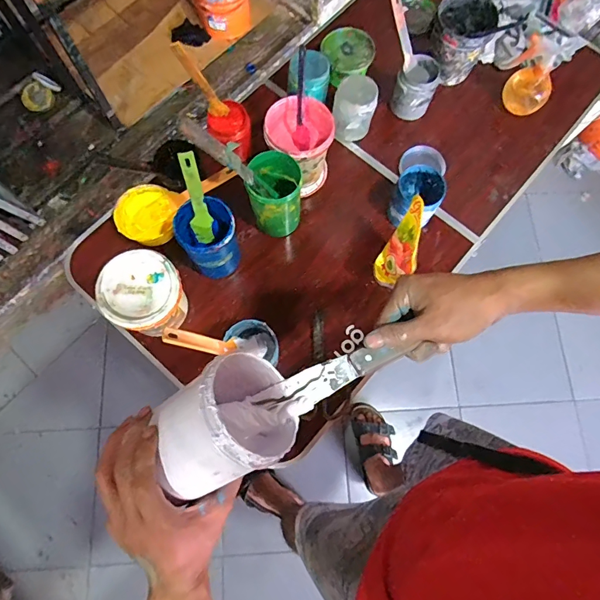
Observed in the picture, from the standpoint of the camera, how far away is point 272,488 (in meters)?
1.264

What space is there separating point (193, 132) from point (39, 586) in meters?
1.417

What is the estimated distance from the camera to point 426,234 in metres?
0.832

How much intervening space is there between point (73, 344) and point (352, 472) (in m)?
1.090

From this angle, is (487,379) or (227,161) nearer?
(227,161)

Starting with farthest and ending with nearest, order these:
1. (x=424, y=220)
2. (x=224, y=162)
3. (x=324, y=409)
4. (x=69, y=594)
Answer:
(x=69, y=594), (x=424, y=220), (x=324, y=409), (x=224, y=162)

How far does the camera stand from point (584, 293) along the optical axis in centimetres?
34.7

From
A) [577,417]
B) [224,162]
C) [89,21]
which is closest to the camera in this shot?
[224,162]

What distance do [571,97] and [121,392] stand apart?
1.533 meters

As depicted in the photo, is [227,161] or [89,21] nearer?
[227,161]

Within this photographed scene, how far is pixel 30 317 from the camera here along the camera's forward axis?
145.7cm

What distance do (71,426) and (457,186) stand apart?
1.477 meters

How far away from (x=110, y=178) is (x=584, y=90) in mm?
1457

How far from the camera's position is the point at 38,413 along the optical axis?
1.439 metres

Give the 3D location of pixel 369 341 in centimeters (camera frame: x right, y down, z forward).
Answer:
(6.5, 3.9, 38.3)

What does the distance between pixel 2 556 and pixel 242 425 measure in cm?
139.5

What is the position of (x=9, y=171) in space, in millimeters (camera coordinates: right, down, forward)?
(-1098, -487, 1561)

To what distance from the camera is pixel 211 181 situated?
741 mm

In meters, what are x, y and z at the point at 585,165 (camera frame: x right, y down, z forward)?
(1.123, -0.531, 1.627)

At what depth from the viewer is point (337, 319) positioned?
815 mm

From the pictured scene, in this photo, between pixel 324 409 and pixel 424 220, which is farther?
pixel 424 220

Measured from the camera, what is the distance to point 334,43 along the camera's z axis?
2.993 feet

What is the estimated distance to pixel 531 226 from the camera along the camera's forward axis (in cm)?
183.3
